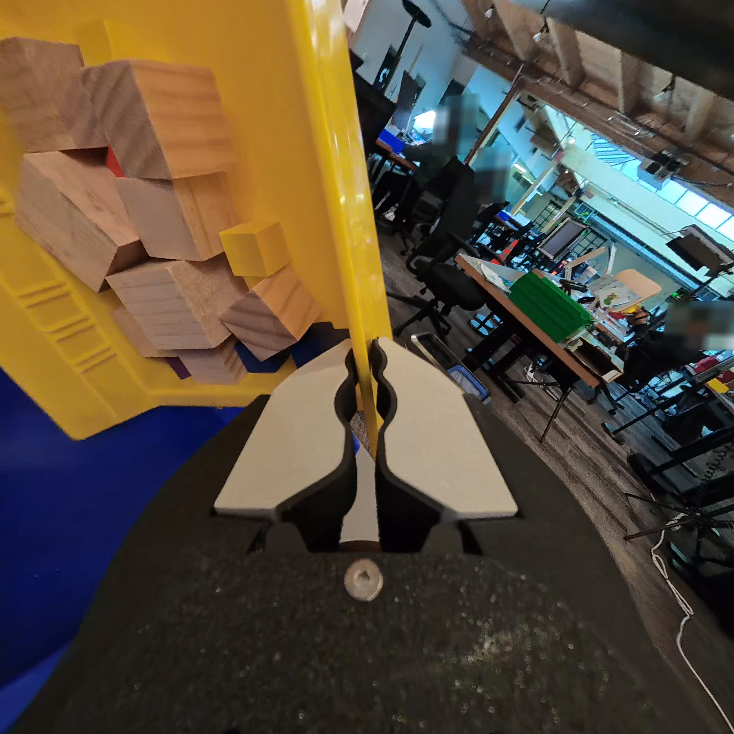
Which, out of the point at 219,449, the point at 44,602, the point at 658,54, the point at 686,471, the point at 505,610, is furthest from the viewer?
the point at 686,471

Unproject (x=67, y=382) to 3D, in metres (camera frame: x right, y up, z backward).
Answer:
(-0.194, -0.010, -0.200)

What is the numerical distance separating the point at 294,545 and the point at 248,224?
0.171 metres

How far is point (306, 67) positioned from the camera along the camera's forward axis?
8.4 cm

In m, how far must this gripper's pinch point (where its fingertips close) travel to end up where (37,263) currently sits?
0.200

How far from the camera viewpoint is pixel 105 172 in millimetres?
163

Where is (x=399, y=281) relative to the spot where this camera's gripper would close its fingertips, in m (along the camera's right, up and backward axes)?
(0.301, 0.772, -2.686)

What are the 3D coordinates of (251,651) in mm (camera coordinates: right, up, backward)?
(-16, -39, -42)

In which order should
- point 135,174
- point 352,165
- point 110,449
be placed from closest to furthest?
point 352,165
point 135,174
point 110,449

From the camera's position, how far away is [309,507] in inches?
2.61

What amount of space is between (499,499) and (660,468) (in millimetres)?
3647

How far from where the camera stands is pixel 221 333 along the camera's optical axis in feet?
0.626

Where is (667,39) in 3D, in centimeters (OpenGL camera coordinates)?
(253.4, 276.3, -259.6)

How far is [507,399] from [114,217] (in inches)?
98.22

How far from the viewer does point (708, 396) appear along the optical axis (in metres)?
3.740

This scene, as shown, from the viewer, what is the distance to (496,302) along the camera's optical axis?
4.323 ft

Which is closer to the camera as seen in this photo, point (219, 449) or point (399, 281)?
point (219, 449)

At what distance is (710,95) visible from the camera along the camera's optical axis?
395.6 centimetres

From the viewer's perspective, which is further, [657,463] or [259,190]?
[657,463]

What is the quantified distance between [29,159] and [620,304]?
7.360 ft

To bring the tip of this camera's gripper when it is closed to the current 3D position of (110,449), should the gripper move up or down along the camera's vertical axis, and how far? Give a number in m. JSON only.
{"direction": "down", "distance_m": 0.071}

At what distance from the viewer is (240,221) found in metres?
0.178

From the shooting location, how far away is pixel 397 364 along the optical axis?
108mm

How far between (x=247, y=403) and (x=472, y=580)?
0.640 feet

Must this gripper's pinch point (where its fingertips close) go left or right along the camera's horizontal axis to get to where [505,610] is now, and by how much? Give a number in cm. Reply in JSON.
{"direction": "right", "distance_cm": 2.2}

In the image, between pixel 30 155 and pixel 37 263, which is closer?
pixel 30 155

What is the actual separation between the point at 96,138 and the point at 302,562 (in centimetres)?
21.1
